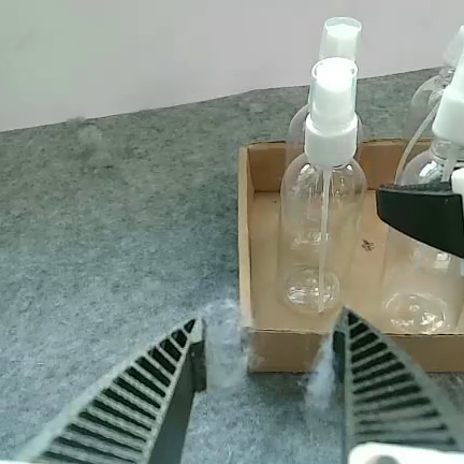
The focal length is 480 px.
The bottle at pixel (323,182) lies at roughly 8.8 inches from the camera.
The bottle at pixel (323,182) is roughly 1.6 inches across.
